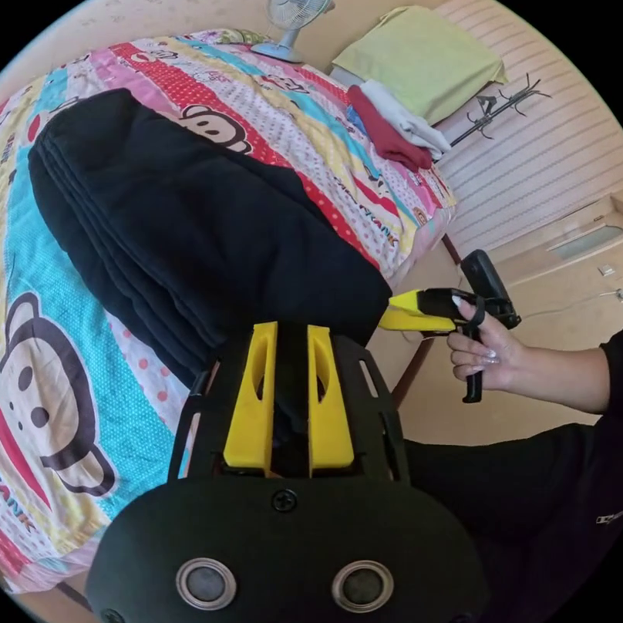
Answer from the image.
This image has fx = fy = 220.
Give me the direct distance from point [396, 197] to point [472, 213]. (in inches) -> Around 86.2 in.
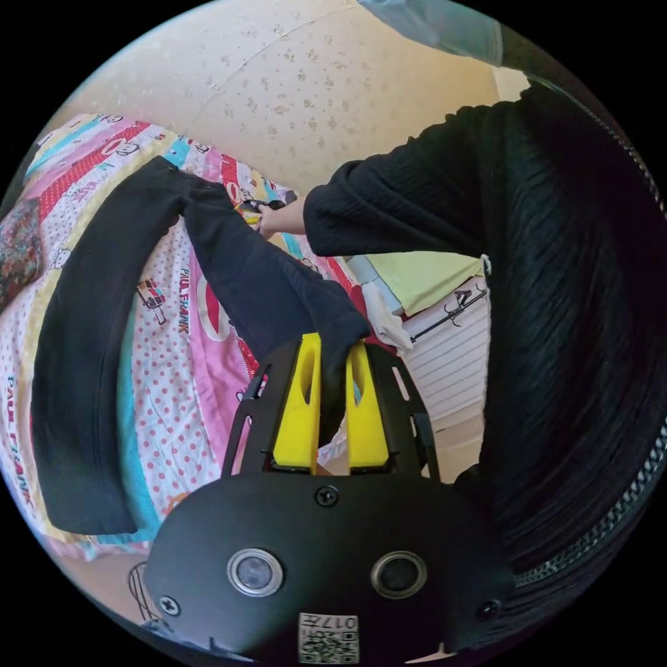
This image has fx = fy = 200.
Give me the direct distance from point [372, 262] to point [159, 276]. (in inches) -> Around 89.1 in.
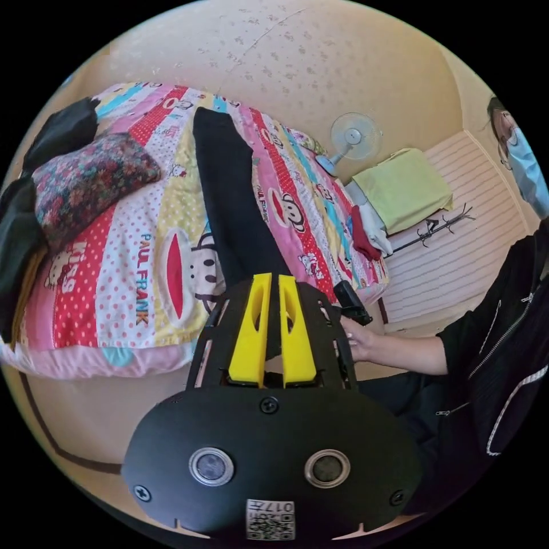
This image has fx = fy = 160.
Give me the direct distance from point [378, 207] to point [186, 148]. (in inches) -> Around 92.3 in.
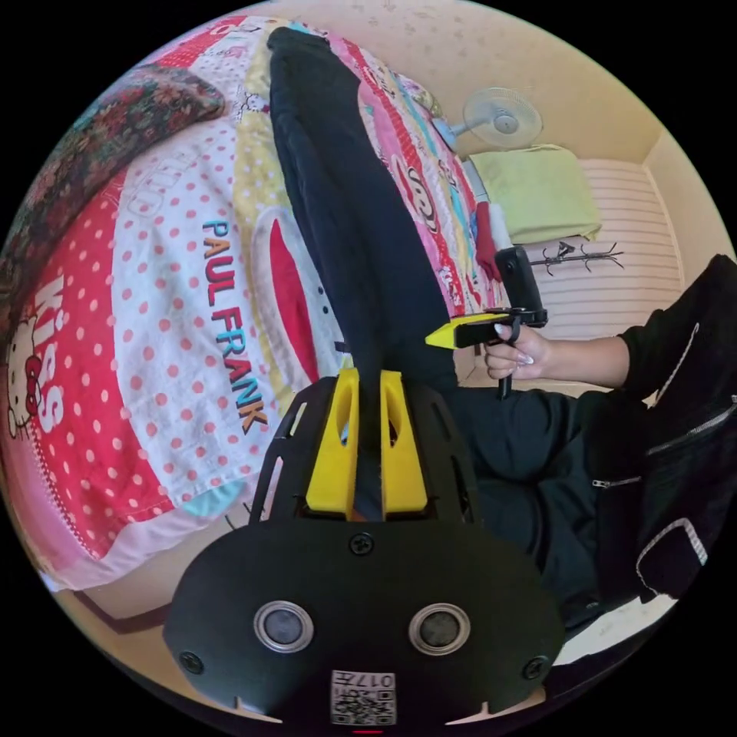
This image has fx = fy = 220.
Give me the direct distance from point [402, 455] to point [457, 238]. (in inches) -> Around 31.5 in.
